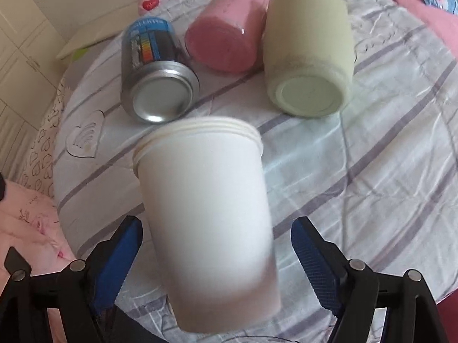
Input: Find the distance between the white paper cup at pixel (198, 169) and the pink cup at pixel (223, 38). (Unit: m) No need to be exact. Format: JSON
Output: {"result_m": 0.13}
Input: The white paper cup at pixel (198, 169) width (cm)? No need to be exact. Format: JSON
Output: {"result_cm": 6}
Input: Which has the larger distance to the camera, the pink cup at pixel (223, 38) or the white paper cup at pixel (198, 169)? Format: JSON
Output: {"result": "pink cup"}
